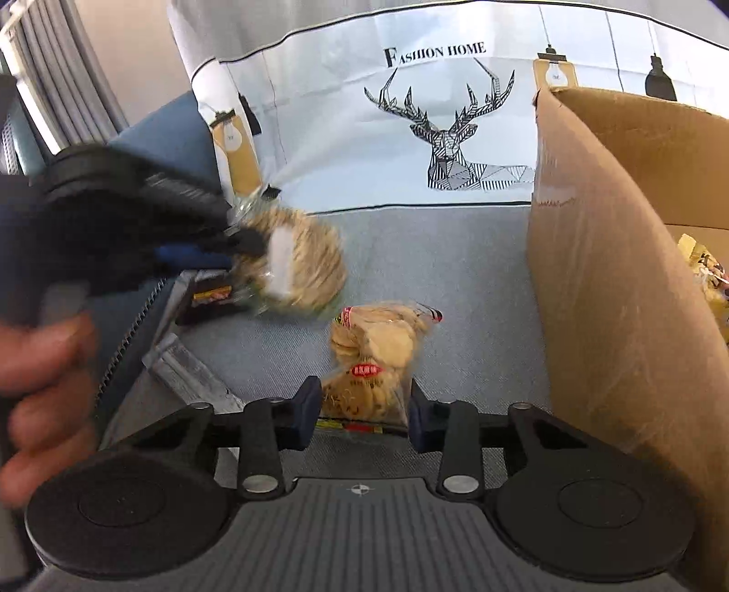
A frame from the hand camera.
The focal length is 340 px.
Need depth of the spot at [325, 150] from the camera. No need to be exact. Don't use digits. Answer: three hundred ninety-seven millimetres
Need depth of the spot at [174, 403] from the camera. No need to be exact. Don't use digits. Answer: two hundred eighteen millimetres
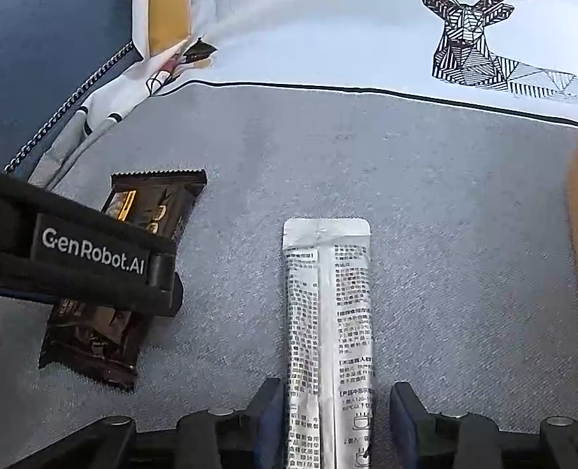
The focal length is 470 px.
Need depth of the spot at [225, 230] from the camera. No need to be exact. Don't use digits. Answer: two hundred thirty-three millimetres
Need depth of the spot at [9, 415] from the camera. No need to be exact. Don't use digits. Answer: one hundred seventy-five millimetres
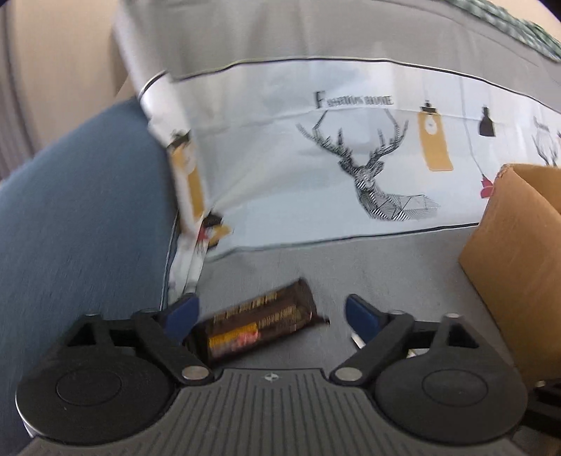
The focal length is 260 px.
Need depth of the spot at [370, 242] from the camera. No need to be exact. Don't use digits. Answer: two hundred eighty-five millimetres
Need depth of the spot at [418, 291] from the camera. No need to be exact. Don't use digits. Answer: two hundred twenty-eight millimetres
